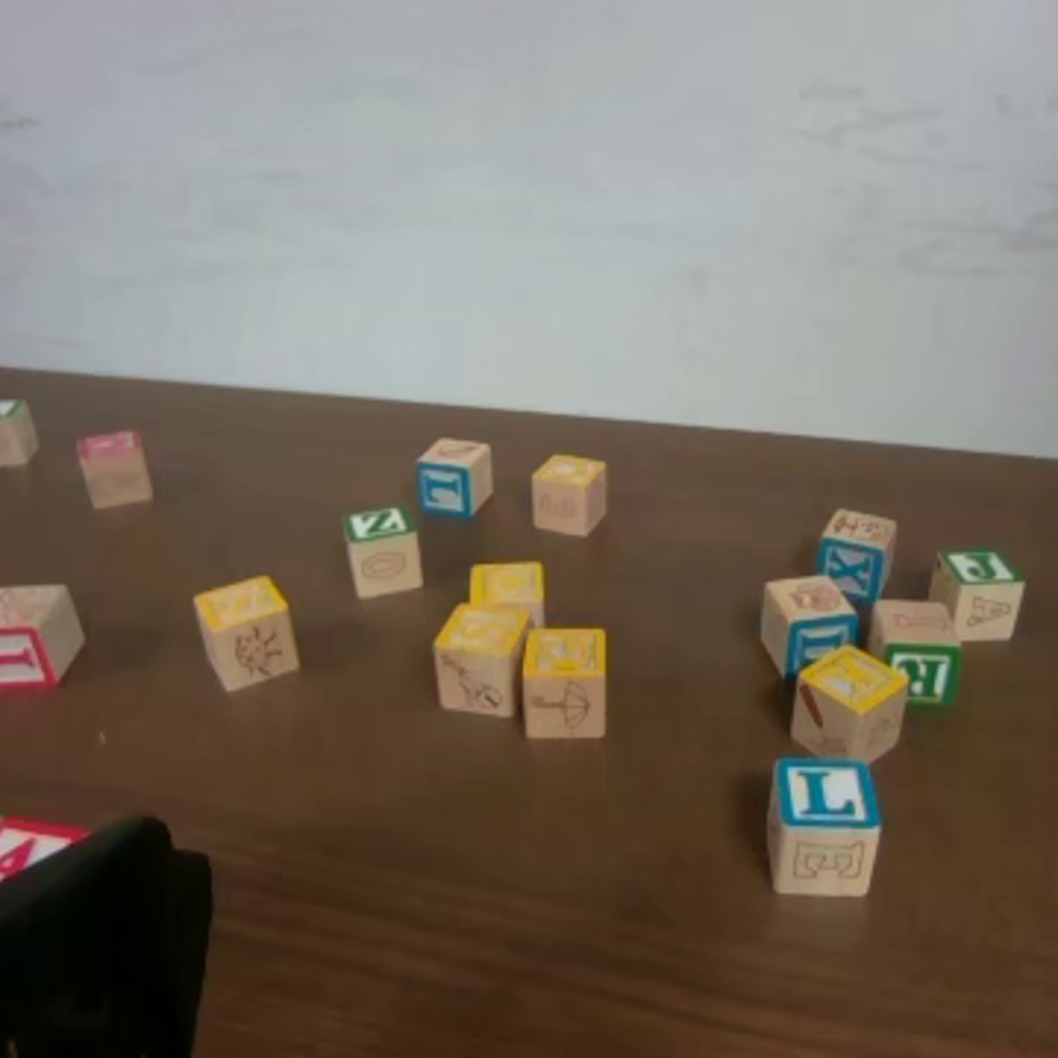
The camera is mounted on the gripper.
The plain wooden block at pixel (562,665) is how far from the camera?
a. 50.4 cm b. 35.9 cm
b
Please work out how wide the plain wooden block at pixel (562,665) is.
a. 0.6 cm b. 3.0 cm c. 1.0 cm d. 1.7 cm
b
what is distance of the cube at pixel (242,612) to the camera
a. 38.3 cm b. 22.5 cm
a
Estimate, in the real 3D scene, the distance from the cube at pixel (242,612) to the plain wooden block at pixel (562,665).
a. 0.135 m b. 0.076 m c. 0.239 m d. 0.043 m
a
